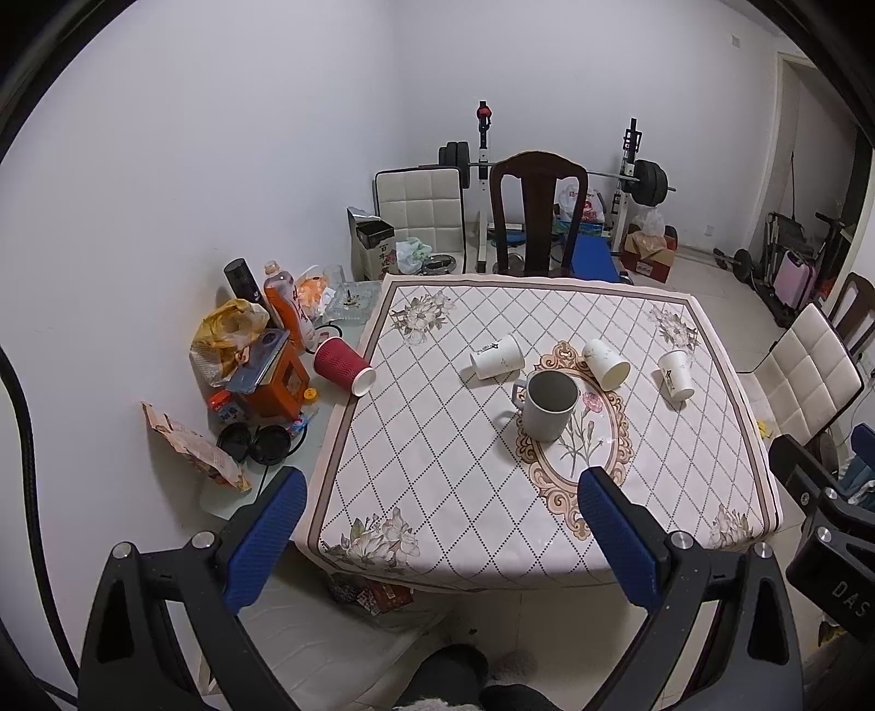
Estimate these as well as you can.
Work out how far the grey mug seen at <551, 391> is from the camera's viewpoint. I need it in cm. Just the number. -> 52.3
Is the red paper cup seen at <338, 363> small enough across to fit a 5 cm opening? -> No.
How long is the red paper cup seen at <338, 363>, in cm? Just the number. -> 13.0
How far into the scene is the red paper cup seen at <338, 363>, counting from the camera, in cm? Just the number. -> 61.1
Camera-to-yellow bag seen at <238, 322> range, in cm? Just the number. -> 58.5
